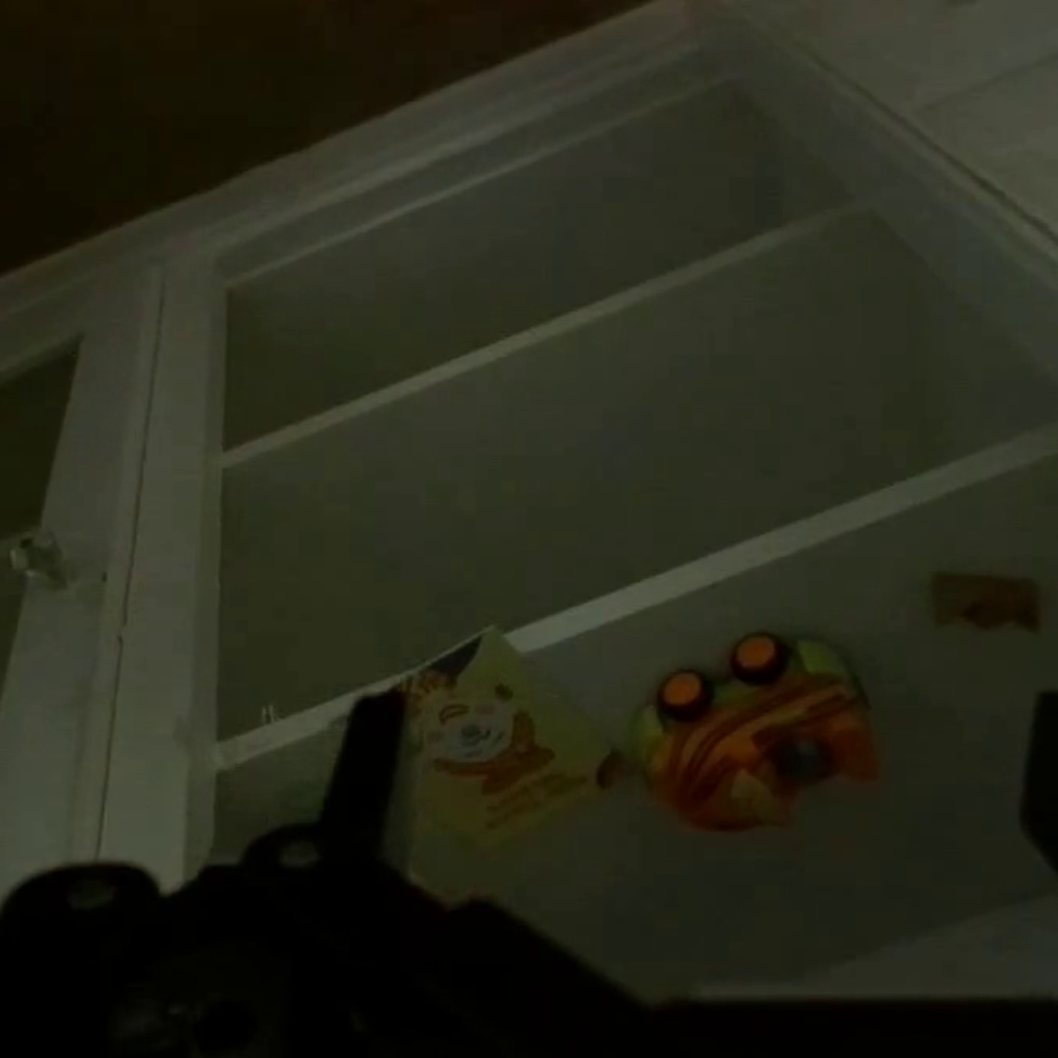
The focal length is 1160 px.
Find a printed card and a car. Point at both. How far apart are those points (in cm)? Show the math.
Printed card: pixel (502, 744), depth ~ 62.0 cm
Car: pixel (755, 734), depth ~ 57.8 cm
Offset across the image ~ 12.7 cm
Depth offset = 62.0 - 57.8 = 4.2 cm
Straight-line distance = sqrt(offset across the image**2 + depth offset**2) = sqrt(12.7**2 + 4.2**2) = 13.4 cm
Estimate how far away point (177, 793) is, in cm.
54.7
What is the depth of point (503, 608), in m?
0.931
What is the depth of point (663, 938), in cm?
77.5
